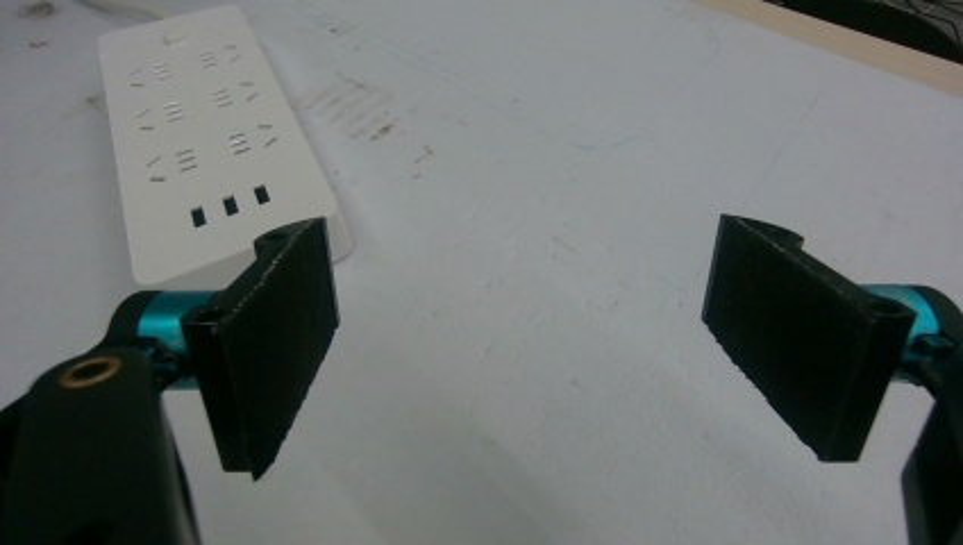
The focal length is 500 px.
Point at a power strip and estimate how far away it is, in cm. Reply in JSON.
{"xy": [219, 171], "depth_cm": 23.1}
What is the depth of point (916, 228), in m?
0.248
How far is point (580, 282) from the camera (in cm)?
22.9
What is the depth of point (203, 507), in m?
0.174
